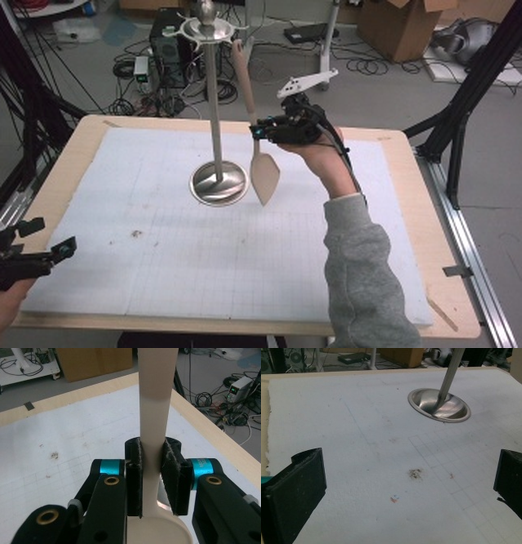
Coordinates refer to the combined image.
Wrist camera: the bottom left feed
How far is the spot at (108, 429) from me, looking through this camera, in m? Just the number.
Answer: 0.459
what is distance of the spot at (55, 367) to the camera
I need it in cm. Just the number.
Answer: 192.9
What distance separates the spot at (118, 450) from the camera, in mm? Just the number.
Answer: 412
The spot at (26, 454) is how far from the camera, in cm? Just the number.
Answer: 41.7
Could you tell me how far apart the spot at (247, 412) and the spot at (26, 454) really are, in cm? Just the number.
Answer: 162.9
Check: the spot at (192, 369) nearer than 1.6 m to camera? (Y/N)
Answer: N.
